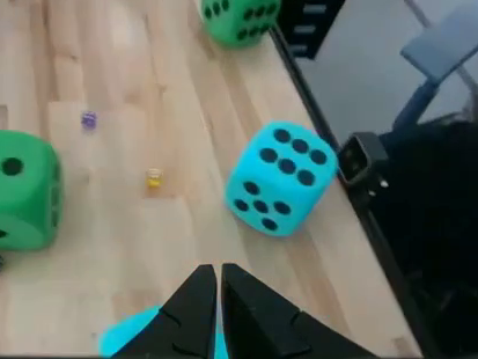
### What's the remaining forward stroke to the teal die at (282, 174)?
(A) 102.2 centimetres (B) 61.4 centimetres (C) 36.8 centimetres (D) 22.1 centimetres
(D) 22.1 centimetres

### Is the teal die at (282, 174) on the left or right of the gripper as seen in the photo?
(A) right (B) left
(A) right

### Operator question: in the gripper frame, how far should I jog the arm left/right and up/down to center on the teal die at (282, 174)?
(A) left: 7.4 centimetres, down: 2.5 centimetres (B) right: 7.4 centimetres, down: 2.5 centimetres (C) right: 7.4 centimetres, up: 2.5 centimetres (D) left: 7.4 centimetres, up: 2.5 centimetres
(B) right: 7.4 centimetres, down: 2.5 centimetres

